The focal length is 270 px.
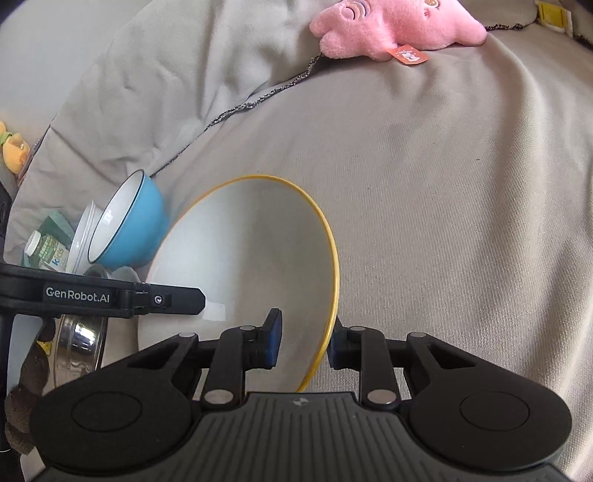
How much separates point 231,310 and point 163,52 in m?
0.448

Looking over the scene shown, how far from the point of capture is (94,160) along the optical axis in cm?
47.8

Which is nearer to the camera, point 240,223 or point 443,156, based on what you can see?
point 240,223

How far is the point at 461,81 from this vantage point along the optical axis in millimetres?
215

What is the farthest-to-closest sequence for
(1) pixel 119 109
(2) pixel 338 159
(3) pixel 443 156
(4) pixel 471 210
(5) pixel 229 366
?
(1) pixel 119 109
(2) pixel 338 159
(3) pixel 443 156
(4) pixel 471 210
(5) pixel 229 366

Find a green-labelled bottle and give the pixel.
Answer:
(44, 252)

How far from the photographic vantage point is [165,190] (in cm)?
39.5

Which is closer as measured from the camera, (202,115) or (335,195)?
(335,195)

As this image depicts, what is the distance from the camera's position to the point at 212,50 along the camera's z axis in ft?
1.132

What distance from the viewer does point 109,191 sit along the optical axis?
57.2 centimetres

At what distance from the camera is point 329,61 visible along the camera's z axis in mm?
362

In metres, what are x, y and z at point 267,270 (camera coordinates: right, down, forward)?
(-0.019, 0.012, 0.158)

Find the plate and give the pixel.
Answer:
(252,245)

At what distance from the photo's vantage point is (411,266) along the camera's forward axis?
6.50 inches

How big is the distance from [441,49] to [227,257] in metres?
0.372

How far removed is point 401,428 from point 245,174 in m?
0.293

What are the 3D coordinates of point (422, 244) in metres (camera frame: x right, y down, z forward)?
(0.078, -0.003, 0.168)

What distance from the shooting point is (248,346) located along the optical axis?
0.296 ft

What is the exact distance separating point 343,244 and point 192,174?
0.890 feet
